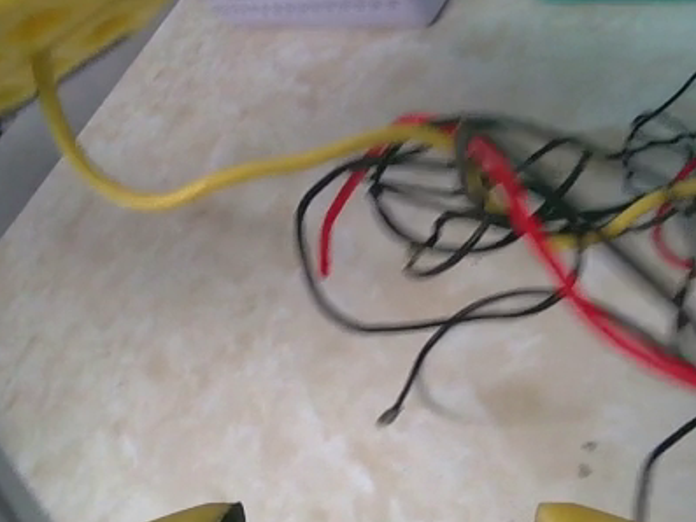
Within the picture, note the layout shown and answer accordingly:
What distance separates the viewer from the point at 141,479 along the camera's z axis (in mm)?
351

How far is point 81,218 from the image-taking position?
55.9 cm

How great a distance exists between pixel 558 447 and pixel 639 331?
0.050 metres

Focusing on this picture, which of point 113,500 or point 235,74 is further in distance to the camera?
point 235,74

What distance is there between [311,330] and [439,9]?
0.209 meters

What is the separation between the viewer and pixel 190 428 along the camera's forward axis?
351mm

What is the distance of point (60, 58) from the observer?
115mm

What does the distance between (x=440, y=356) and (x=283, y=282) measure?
0.115 metres

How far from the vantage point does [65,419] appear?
0.421 meters

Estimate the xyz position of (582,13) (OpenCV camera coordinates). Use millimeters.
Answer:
(117, -123, 338)

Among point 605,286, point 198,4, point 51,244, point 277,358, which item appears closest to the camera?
point 605,286

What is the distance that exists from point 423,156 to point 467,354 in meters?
0.120

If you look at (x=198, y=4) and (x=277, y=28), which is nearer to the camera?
(x=277, y=28)

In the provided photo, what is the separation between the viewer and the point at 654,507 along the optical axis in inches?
8.04

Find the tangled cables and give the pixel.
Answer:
[595, 244]

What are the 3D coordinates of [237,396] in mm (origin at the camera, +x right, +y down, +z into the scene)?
(-54, 67, 341)

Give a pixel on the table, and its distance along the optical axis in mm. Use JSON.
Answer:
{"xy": [176, 377], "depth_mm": 378}

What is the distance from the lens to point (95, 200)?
1.843ft

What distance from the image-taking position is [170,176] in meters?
0.506
